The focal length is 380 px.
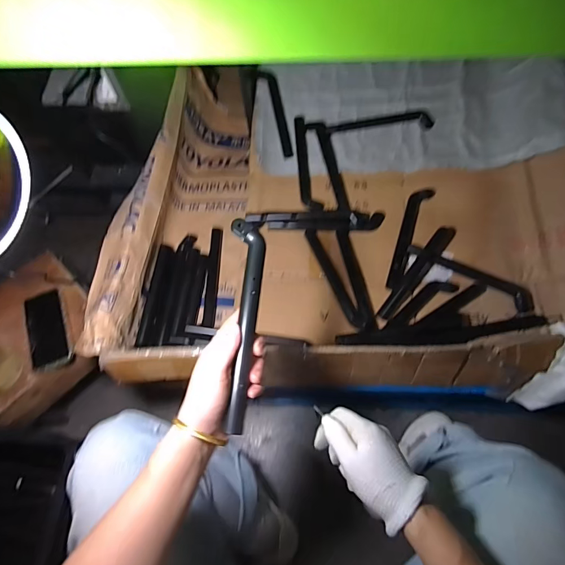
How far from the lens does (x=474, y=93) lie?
0.848 m

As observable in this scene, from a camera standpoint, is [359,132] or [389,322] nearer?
[389,322]

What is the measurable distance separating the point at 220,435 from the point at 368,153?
69.4cm

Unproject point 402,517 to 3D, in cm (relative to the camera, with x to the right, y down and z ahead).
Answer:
(11.1, 21.7, 35.3)

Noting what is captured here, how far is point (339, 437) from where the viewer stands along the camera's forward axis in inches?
16.13

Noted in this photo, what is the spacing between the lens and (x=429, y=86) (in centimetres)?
86.2

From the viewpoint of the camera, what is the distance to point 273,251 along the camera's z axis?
0.795m

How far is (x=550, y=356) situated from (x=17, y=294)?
97.9 cm

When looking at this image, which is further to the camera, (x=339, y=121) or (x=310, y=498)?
(x=339, y=121)

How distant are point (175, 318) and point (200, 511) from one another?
333 mm

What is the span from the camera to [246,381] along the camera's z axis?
16.31 inches

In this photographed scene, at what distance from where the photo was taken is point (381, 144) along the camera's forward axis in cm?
85.7

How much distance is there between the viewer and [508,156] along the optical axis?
772mm

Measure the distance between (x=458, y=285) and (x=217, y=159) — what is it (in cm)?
62.9

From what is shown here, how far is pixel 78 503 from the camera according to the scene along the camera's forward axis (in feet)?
1.479

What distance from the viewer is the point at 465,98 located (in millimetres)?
840

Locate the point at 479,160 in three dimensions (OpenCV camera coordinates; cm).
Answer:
(41.7, -25.9, 79.4)

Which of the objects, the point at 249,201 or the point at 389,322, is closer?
the point at 389,322

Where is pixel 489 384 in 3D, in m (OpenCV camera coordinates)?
(0.356, 0.175, 0.652)

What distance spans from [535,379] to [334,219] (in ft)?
1.509

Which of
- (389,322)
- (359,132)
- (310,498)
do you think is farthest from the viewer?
(359,132)

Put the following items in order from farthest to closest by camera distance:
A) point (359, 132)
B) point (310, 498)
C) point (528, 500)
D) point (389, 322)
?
point (359, 132), point (310, 498), point (389, 322), point (528, 500)

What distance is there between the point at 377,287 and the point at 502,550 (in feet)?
1.480
